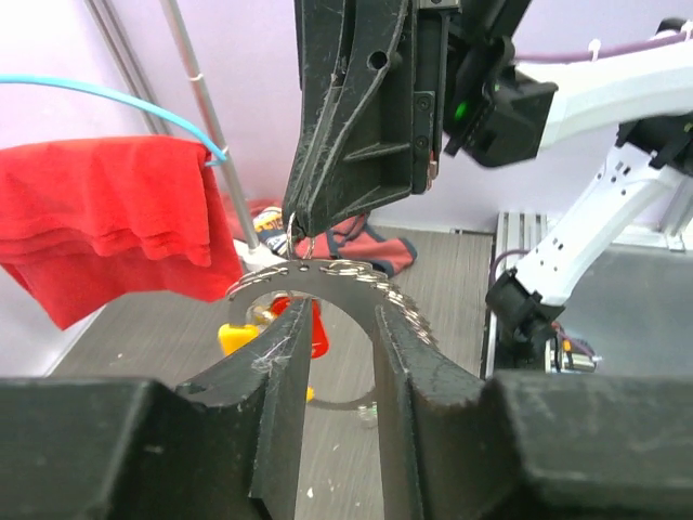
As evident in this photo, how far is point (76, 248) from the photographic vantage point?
0.532 m

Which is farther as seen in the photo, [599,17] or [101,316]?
[101,316]

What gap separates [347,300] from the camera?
6.68 inches

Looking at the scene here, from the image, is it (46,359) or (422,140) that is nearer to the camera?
(422,140)

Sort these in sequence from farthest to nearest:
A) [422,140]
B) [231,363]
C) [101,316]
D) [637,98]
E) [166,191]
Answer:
1. [101,316]
2. [166,191]
3. [637,98]
4. [422,140]
5. [231,363]

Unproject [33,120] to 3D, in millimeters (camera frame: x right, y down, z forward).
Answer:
(-509, -229, 680)

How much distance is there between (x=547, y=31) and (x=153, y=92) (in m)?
0.747

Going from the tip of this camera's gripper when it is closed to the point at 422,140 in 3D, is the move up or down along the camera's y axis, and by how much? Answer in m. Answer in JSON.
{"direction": "up", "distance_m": 0.076}

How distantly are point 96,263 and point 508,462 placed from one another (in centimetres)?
63.0

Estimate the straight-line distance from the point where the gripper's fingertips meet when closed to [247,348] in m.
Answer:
0.054

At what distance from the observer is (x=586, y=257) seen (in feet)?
1.583

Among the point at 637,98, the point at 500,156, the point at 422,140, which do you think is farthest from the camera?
the point at 637,98

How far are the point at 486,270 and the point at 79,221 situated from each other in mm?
624

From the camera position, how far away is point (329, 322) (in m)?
0.724

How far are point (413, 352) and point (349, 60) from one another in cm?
13.6

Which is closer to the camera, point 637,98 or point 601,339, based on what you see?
point 637,98

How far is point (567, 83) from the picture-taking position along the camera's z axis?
12.28 inches

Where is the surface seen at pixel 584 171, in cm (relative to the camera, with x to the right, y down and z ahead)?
(42.1, -16.0, 74.4)

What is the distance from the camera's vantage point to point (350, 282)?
16.5 cm

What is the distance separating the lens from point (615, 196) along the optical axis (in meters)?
0.452

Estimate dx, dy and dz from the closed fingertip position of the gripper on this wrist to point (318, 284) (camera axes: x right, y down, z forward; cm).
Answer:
(-0.9, -0.8, 1.8)

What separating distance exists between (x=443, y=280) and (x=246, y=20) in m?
0.562

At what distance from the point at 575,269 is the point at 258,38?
62.8cm

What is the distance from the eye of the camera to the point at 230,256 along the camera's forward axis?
0.576 meters

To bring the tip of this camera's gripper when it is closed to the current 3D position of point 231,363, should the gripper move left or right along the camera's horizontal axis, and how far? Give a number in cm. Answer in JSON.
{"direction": "left", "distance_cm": 2.2}

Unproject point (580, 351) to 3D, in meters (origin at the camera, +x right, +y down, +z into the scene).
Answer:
(0.343, 0.131, 0.617)

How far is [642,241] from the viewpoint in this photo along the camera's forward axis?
29.34 inches
